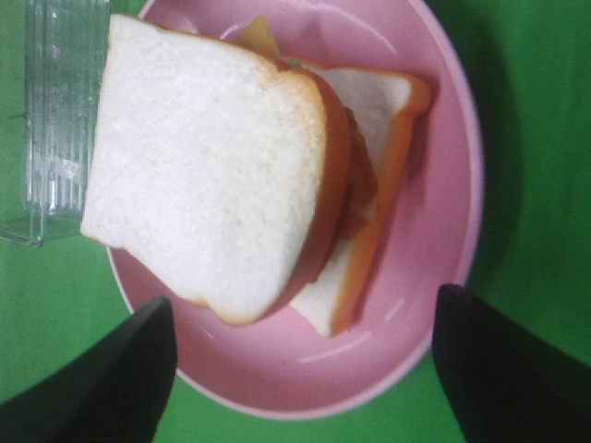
For a straight-on approach to the bread at 223,156, shift the end effector 1.0 inches to the left and 1.1 inches up.
For a straight-on approach to the plate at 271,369, shift the end effector 0.4 inches to the left and 3.1 inches down.
The bread at 223,156 lies ahead of the gripper tips, along the gripper axis, by 2.7 inches.
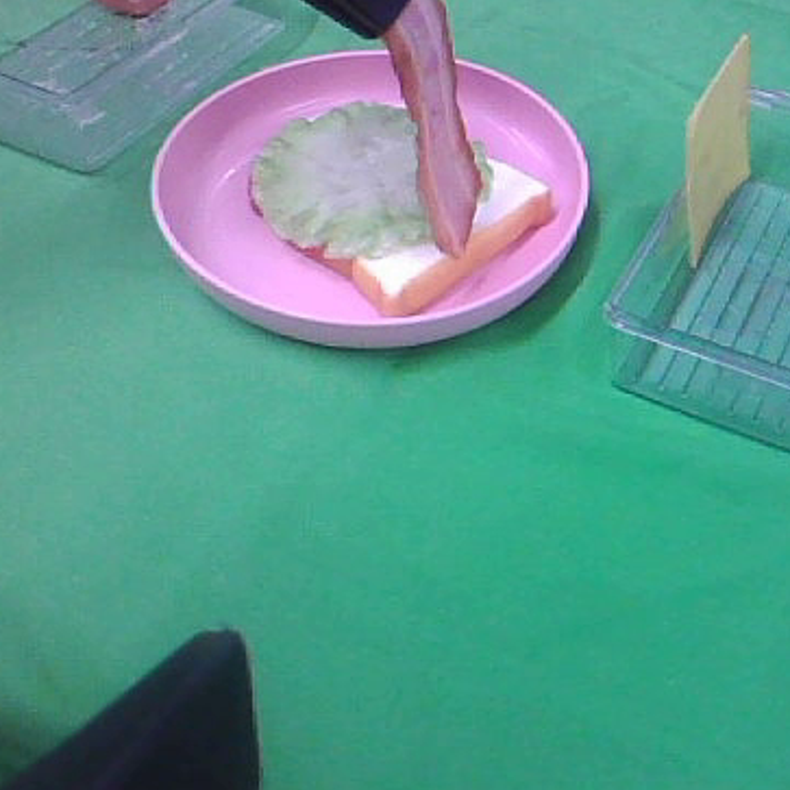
The plate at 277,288 lies ahead of the gripper tips, along the gripper axis, by 15.2 inches.
